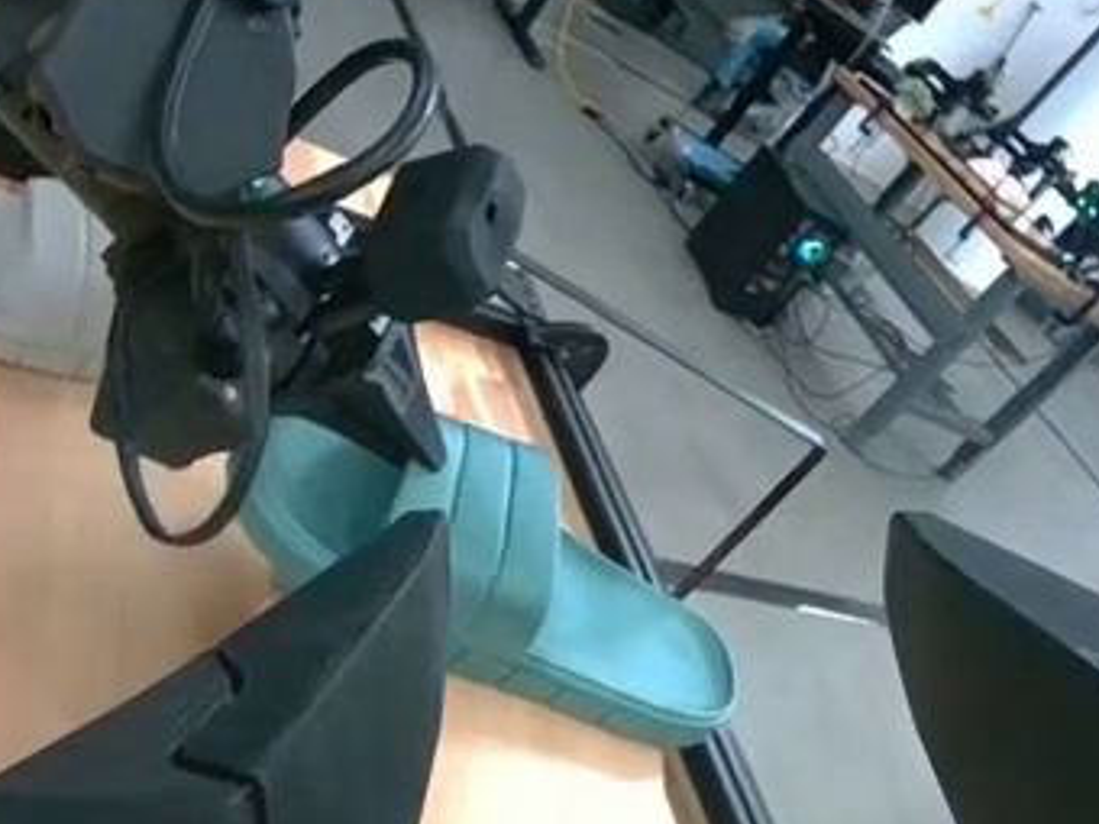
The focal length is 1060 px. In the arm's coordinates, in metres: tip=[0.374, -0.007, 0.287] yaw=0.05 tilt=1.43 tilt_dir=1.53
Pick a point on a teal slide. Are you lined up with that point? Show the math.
Teal slide: at (576, 638)
Where the gripper would land if lowered vertically: below the picture
Offset right in the picture ~ 0.128 m
Offset up in the picture ~ 0.252 m
Picture right, in the arm's axes = (cos(yaw), sin(yaw)) = (cos(0.05), sin(0.05)) = (0.999, 0.050)
Picture up, in the arm's axes = (-sin(yaw), cos(yaw)) = (-0.050, 0.999)
Move = offset right * picture right + offset up * picture up = 0.128 * (0.999, 0.050) + 0.252 * (-0.050, 0.999) = (0.115, 0.258) m
Target = tip + move = (0.374, -0.007) + (0.115, 0.258) = (0.489, 0.251) m
Length of the move = sqrt(0.115**2 + 0.258**2) = 0.282 m
Lined up (within 0.02 m)? 0.282 >= 0.02, so no
